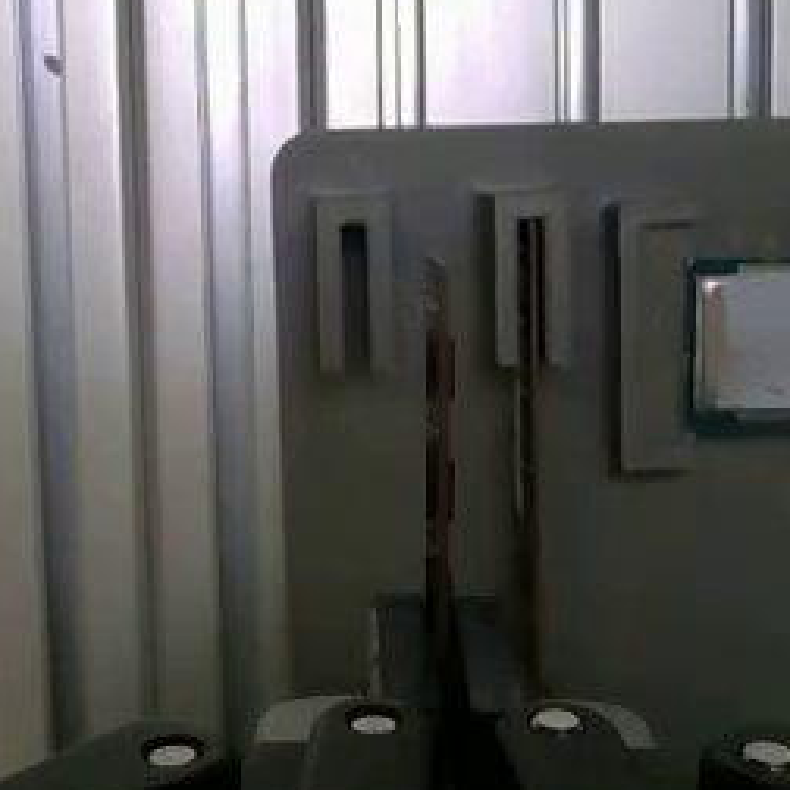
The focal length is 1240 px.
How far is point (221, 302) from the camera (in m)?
0.277
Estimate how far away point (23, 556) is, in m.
0.280
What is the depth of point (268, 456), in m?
0.280
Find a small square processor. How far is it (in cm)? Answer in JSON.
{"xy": [766, 343], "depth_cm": 26.1}
